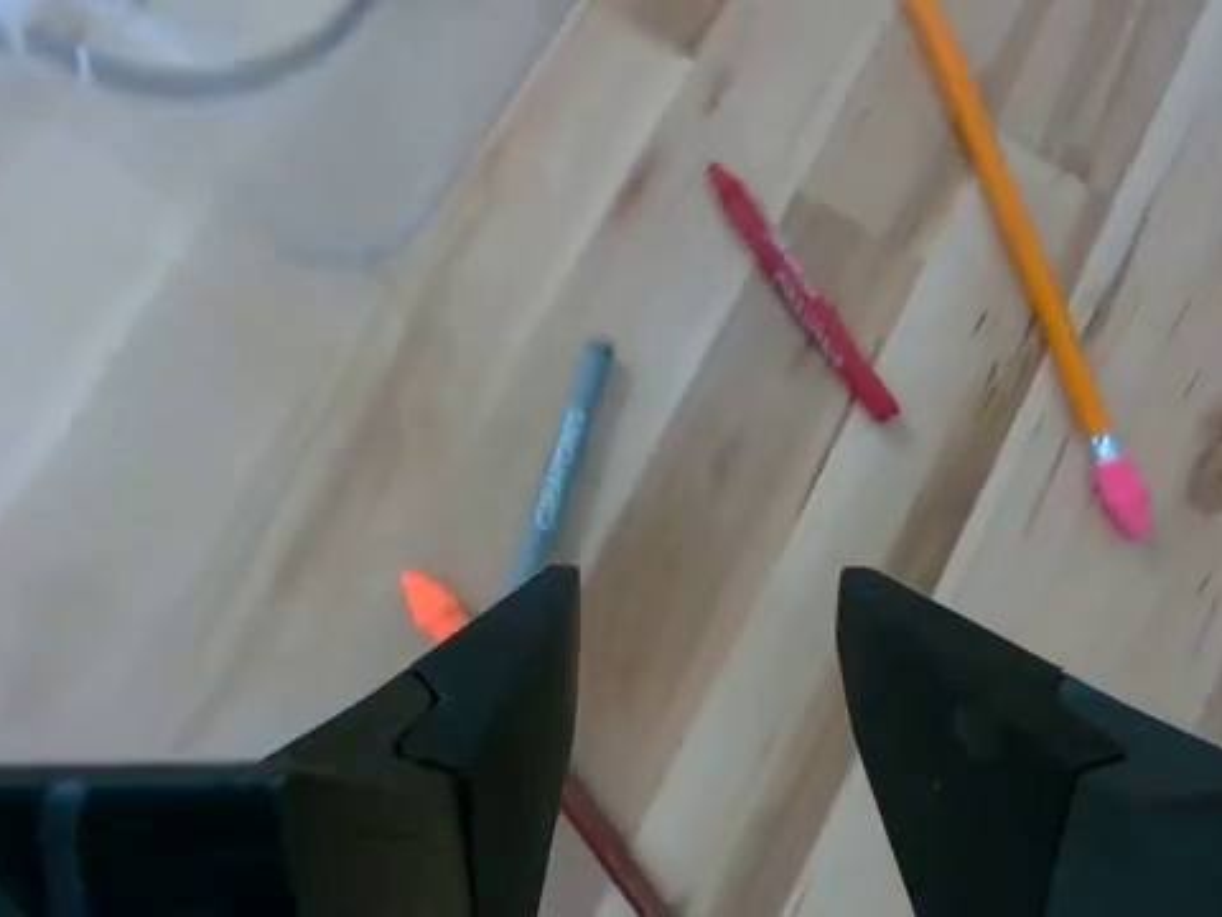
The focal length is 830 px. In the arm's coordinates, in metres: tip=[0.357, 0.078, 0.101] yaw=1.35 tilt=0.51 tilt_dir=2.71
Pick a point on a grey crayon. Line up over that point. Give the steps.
Grey crayon: pixel (561, 469)
Where the gripper would land: (639, 600)
Offset right in the image ≈ -0.021 m
Offset up in the image ≈ 0.034 m
Image right, in the arm's axes = (cos(yaw), sin(yaw)) = (cos(1.35), sin(1.35)) = (0.219, 0.976)
Image up, in the arm's axes = (-sin(yaw), cos(yaw)) = (-0.976, 0.219)
Move = offset right · image right + offset up · image up = -0.021 · (0.219, 0.976) + 0.034 · (-0.976, 0.219) = (-0.038, -0.013) m
Goal = tip + move = (0.357, 0.078) + (-0.038, -0.013) = (0.319, 0.065) m
Distance to move = √((-0.038)² + (-0.013)²) = 0.040 m
Lined up already (within 0.02 m)? 0.040 ≥ 0.02, so no
